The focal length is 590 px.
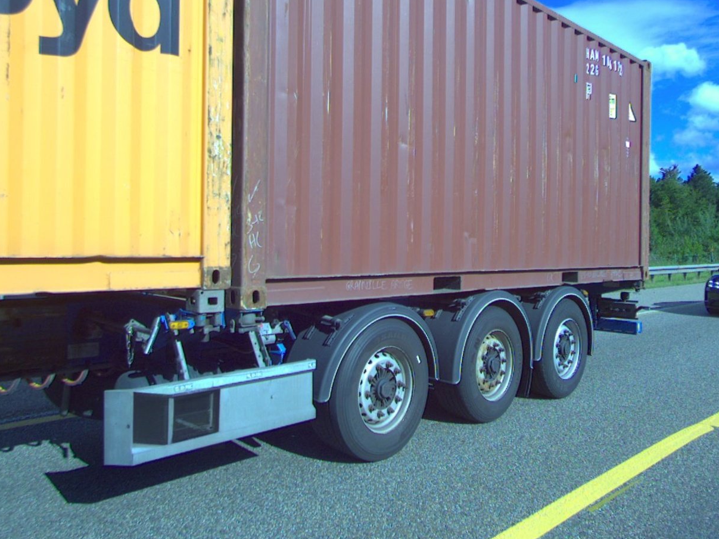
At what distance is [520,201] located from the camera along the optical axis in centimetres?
541

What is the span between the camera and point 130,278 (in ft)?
9.28

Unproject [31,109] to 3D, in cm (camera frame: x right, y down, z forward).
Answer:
(-143, -67, 245)

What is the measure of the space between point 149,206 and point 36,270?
607 mm

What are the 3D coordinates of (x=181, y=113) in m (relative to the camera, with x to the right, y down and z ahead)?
(-0.92, -0.78, 2.96)

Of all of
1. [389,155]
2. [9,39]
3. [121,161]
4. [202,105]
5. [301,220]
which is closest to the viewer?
[9,39]

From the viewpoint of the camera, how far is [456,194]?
4.71 meters

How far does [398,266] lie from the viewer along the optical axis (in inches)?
168

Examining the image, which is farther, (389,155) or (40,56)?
(389,155)

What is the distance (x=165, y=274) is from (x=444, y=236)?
2.35 meters

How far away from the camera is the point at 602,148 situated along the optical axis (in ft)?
21.5

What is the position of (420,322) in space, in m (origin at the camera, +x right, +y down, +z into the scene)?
(0.53, 0.44, 5.30)

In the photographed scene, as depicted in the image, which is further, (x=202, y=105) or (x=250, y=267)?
(x=250, y=267)

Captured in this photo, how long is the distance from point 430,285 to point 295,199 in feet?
4.88

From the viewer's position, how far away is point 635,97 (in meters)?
6.98

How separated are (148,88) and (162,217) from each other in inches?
24.6

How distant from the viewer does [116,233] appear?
2.77 metres

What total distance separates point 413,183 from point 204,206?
174 centimetres

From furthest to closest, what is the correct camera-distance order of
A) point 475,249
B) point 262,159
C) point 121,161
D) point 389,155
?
point 475,249, point 389,155, point 262,159, point 121,161

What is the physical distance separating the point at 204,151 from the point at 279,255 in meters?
0.75

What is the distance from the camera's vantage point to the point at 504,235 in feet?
17.3

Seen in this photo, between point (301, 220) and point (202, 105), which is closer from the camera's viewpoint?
point (202, 105)

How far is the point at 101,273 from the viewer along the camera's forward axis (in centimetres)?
273
